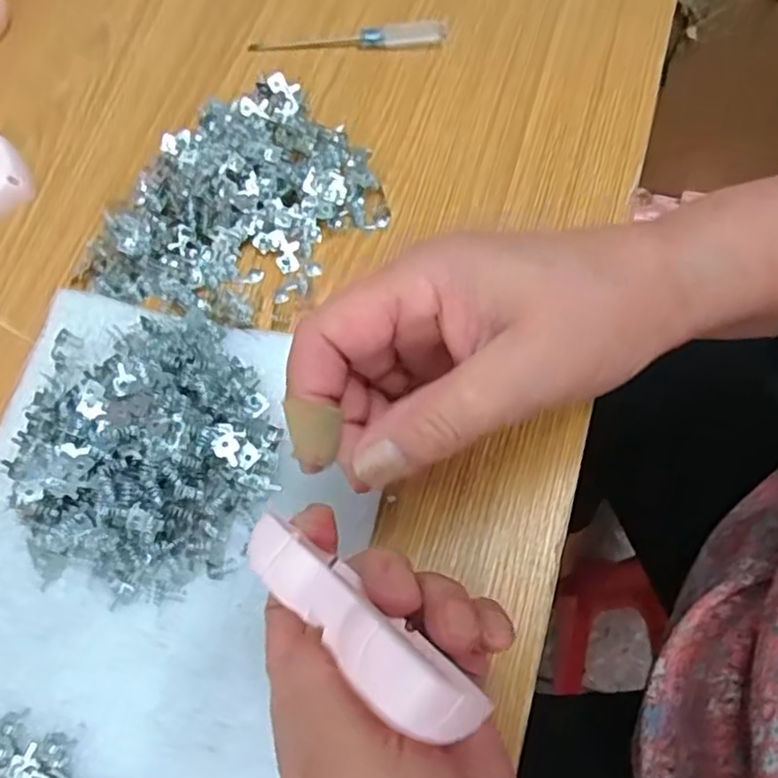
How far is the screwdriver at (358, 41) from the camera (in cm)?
38.7
